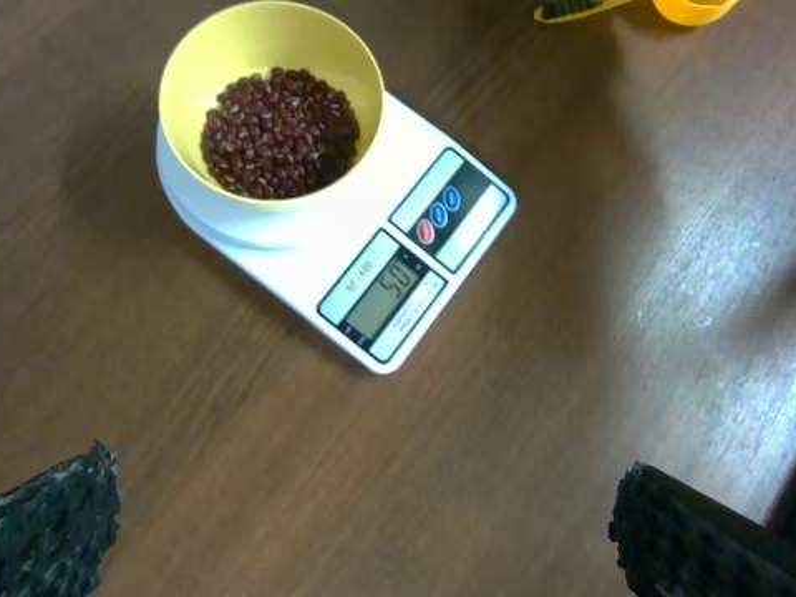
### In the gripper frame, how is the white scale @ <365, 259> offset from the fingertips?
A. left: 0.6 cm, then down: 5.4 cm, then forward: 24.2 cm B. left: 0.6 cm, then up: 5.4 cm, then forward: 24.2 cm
A

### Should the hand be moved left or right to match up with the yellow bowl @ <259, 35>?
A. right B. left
B

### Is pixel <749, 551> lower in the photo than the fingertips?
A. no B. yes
B

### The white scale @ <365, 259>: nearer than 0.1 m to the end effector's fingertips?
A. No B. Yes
A

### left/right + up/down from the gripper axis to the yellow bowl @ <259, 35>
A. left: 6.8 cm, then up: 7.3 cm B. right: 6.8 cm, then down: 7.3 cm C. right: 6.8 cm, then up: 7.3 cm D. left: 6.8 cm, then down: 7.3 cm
A

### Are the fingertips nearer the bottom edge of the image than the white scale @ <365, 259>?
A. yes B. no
A

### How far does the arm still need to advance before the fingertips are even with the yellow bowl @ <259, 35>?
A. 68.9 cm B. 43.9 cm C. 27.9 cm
C

